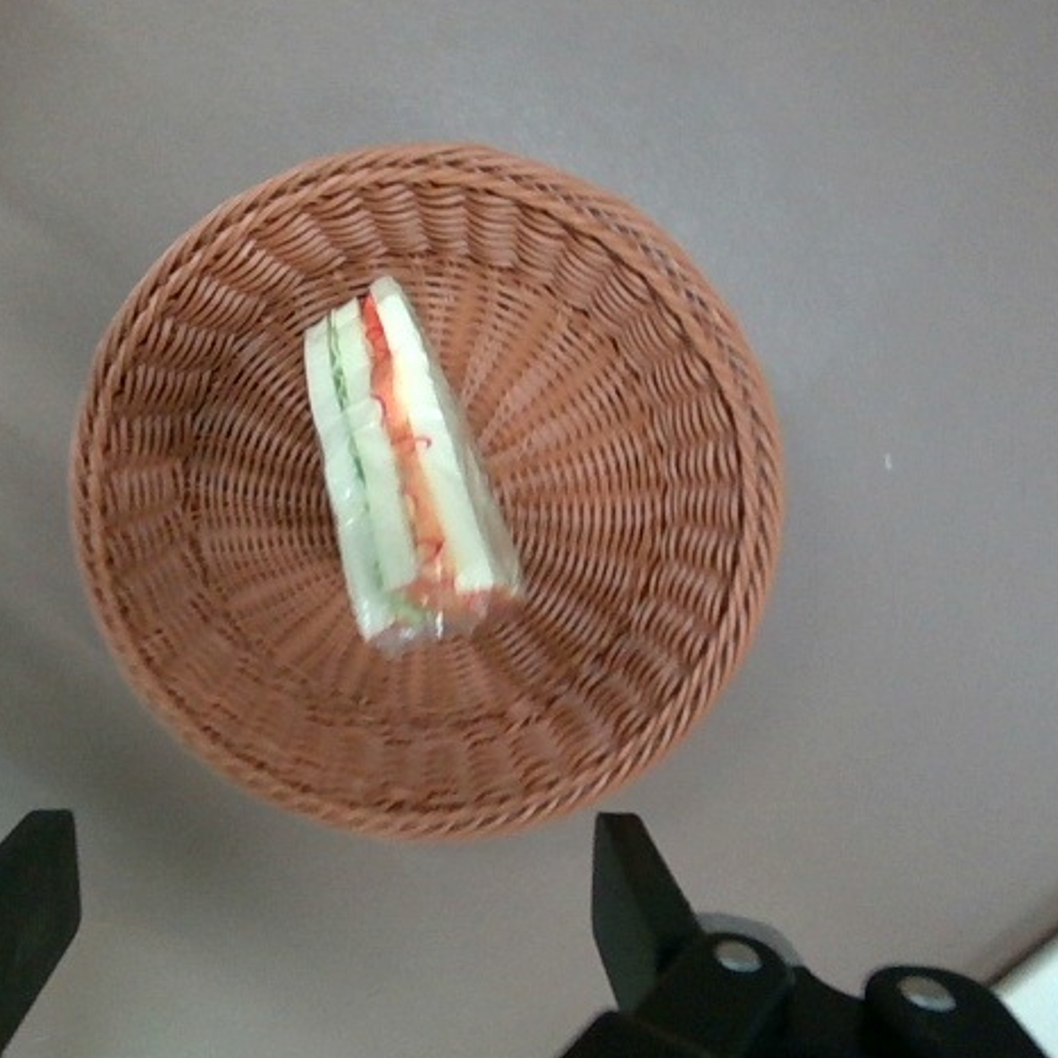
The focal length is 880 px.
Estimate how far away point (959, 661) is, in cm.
41.7
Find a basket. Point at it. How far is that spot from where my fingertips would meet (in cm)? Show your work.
Where the fingertips would meet: pixel (342, 825), depth ≈ 16.3 cm
Basket: pixel (600, 371), depth ≈ 38.2 cm
Forward = object depth − fingertip depth = 38.2 − 16.3 = 21.9 cm
Right of the fingertips ≈ 9.6 cm
Down from the fingertips ≈ -12.7 cm
Distance = √(forward² + right² + down²) = √(21.9² + 9.6² + (-12.7)²) = 27.1 cm
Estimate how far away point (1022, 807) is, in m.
0.43
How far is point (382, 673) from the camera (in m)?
0.42
